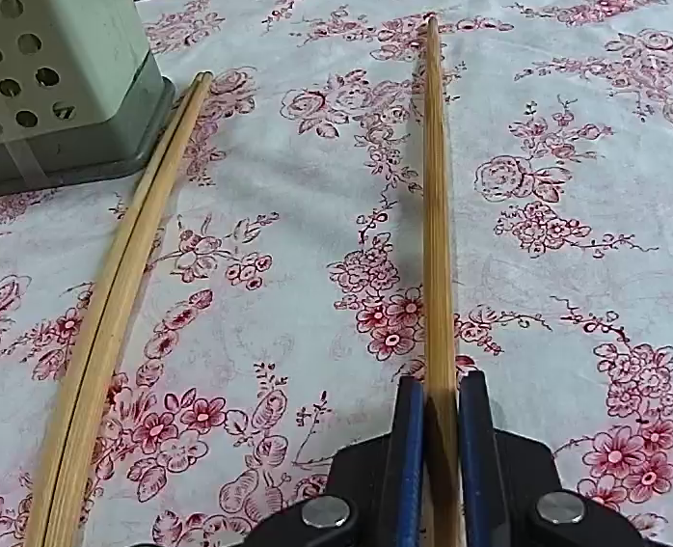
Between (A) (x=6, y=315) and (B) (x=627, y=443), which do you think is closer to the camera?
(B) (x=627, y=443)

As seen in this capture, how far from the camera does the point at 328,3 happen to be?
25.8 cm

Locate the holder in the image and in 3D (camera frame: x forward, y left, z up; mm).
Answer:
(17, 6), at (150, 101, 78)

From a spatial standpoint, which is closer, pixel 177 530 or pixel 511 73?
pixel 177 530

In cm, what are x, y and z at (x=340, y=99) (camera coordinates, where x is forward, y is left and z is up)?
(20.7, -0.1, 6.2)

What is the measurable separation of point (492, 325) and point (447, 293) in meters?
0.013

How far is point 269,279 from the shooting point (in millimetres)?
161

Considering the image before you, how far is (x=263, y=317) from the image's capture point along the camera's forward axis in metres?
0.153

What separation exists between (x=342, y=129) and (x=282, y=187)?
0.031m

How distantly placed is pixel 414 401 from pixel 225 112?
0.486 feet

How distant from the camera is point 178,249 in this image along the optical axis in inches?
6.88

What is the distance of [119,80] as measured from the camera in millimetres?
190

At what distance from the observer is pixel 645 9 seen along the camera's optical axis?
0.221 m

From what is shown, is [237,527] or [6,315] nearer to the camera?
[237,527]

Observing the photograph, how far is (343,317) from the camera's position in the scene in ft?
0.486

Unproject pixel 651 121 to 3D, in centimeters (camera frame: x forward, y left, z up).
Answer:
(17.5, -10.4, 5.1)

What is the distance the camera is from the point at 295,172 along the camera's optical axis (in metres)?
0.187

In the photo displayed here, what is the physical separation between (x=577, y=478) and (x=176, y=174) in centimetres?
15.6
